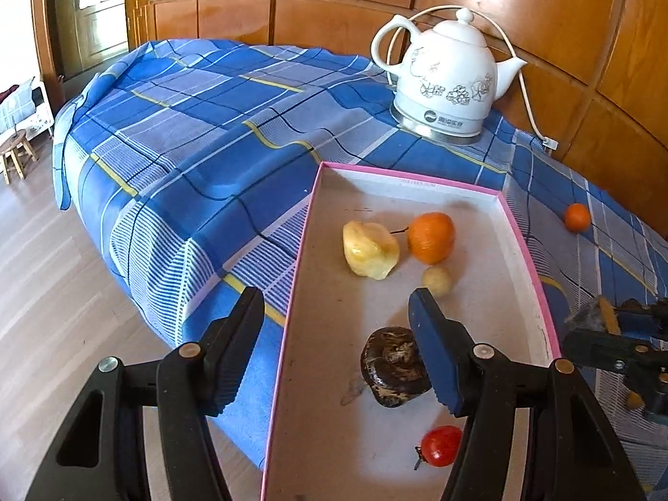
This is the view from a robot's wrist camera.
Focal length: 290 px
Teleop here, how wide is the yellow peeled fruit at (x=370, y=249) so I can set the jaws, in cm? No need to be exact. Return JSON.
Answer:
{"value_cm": 4}
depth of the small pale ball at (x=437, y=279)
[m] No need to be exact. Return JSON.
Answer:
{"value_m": 0.20}
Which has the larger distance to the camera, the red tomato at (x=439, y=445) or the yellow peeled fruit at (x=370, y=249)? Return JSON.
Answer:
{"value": "yellow peeled fruit"}
